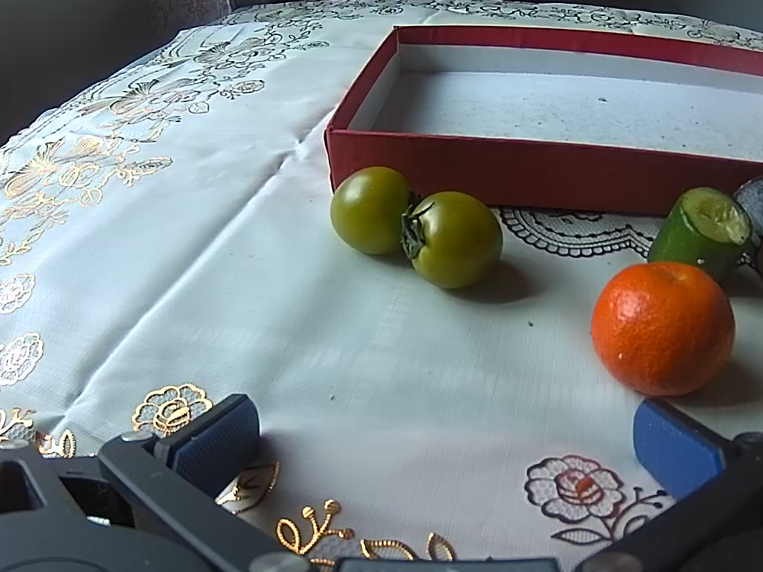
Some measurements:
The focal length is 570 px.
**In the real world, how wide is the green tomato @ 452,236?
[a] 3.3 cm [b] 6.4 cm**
a

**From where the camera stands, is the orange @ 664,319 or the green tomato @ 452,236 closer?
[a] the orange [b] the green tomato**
a

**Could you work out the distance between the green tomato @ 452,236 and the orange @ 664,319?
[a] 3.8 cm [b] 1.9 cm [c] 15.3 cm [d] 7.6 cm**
d

